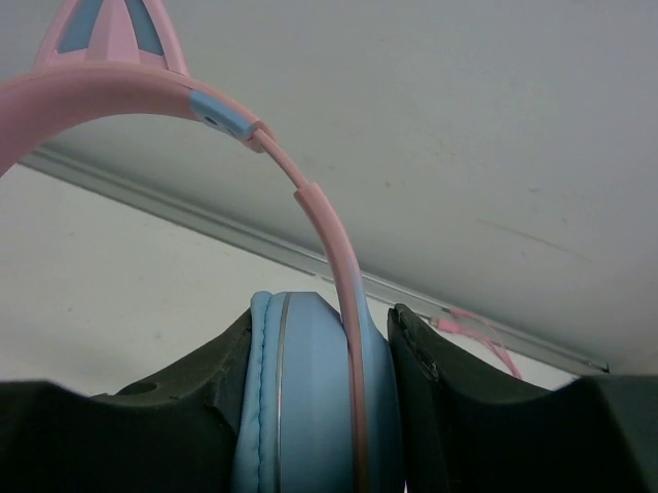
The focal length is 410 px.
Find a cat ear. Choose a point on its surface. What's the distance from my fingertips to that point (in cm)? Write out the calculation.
Where the fingertips would meet: at (328, 312), depth ≈ 14.9 cm
Cat ear: at (134, 31), depth ≈ 13.4 cm
Forward = object depth - fingertip depth = 13.4 - 14.9 = -1.5 cm
Right of the fingertips ≈ -6.5 cm
Down from the fingertips ≈ -9.7 cm
Total distance = √(forward² + right² + down²) = √((-1.5)² + (-6.5)² + (-9.7)²) = 11.8 cm
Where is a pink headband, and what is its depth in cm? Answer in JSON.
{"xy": [108, 77], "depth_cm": 12.4}
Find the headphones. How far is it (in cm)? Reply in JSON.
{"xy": [321, 430], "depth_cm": 9.8}
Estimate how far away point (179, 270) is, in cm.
51.5
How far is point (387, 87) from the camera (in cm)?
44.5
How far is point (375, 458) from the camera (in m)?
0.098
